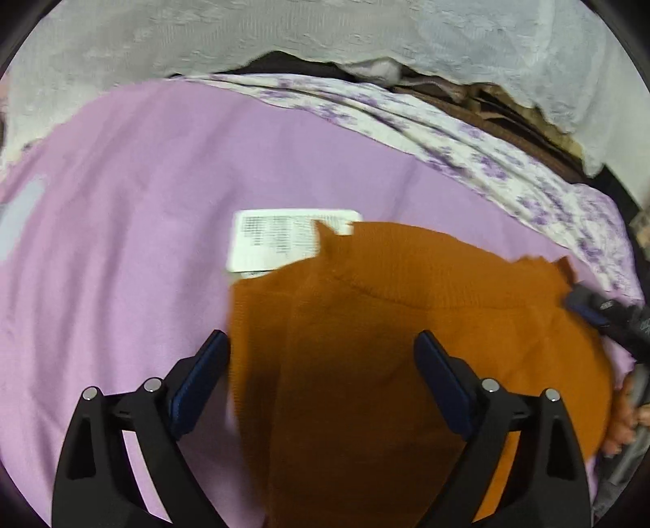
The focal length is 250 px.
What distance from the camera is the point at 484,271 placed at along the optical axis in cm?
13.5

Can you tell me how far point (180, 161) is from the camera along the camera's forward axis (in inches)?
7.26

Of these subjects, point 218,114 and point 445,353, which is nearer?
point 445,353

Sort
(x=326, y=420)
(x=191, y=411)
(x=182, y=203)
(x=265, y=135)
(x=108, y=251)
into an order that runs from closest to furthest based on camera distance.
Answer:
(x=191, y=411) → (x=326, y=420) → (x=108, y=251) → (x=182, y=203) → (x=265, y=135)

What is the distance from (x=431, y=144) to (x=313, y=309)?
25.8 centimetres

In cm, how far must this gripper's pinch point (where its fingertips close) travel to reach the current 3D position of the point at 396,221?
10.2

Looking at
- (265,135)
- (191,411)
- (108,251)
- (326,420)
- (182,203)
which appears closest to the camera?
(191,411)

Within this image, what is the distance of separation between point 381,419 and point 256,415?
0.053 metres

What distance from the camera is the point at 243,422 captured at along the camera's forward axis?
0.086 meters

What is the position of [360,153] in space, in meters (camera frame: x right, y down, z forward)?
(0.037, -0.111, 0.226)

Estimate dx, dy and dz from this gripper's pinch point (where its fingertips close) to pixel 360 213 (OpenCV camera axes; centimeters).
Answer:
(2.8, -7.4, 5.0)

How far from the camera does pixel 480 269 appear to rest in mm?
135

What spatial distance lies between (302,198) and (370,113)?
190 mm

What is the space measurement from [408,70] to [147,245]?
52.0 cm

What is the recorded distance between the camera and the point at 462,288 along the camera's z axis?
0.411 feet

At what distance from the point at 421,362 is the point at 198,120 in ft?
1.004

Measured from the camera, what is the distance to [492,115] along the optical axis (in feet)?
1.242

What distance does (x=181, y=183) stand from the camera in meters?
0.170

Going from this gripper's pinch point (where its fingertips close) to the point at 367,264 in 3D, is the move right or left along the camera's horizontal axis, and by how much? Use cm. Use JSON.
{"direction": "right", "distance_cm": 2.3}

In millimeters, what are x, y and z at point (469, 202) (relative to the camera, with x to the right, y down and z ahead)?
(149, -65, 216)

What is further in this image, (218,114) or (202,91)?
(202,91)

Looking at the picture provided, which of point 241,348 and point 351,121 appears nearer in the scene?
point 241,348

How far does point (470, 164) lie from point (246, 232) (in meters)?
0.268

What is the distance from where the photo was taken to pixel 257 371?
0.096 meters

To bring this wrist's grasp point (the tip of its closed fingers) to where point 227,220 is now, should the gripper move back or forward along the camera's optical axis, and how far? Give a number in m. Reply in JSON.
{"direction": "forward", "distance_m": 0.027}

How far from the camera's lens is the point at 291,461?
7.9cm

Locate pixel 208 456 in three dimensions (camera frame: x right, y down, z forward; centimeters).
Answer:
(-5.1, 8.5, 8.0)
